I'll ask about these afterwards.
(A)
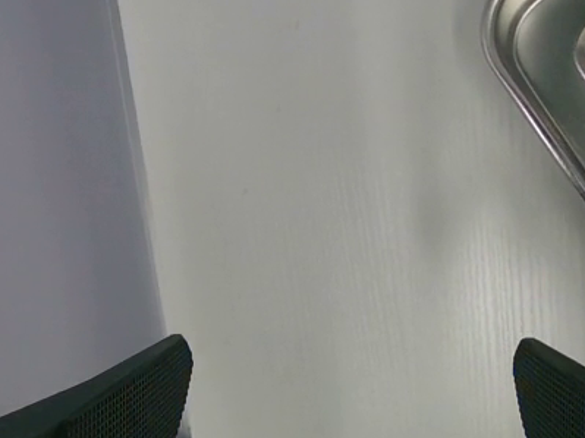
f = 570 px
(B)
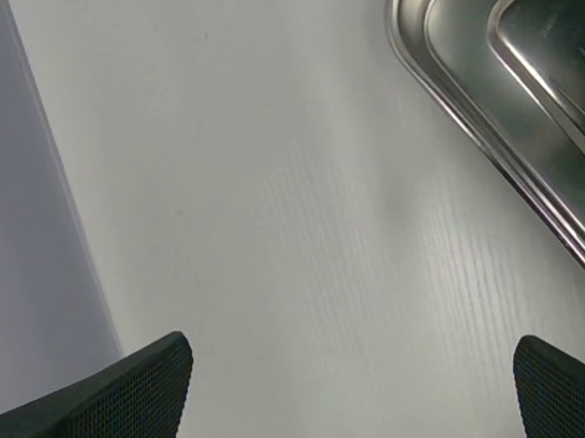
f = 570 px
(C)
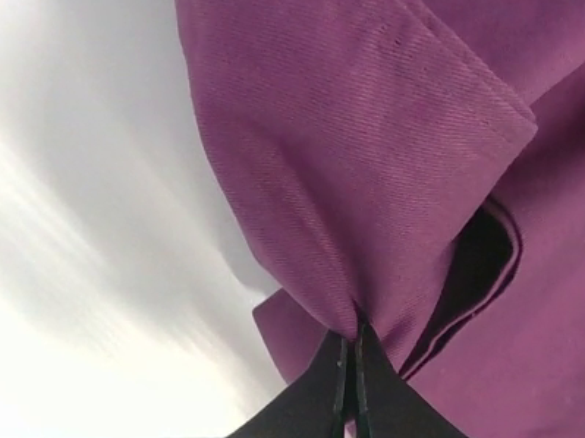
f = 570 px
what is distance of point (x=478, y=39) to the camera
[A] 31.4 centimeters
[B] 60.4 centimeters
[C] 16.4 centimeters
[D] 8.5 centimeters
C
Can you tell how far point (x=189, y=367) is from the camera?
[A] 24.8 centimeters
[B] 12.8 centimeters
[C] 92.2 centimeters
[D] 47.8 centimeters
A
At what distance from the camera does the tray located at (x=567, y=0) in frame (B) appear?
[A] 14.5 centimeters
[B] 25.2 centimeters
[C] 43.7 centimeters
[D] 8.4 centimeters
B
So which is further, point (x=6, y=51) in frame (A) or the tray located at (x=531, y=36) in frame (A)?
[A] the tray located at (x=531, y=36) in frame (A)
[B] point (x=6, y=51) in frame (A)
B
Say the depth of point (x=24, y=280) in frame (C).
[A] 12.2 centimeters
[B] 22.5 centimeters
B
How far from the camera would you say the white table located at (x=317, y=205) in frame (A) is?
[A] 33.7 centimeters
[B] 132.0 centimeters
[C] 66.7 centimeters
A
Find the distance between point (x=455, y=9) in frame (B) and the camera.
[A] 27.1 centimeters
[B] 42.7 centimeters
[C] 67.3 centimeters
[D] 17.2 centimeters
A
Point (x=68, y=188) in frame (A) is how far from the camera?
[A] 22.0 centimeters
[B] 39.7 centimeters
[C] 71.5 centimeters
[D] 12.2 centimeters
B
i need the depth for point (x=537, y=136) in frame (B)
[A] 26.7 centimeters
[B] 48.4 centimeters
A
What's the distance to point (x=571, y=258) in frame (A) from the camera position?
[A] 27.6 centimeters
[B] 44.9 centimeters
A
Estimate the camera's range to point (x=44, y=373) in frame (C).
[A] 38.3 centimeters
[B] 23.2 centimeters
B
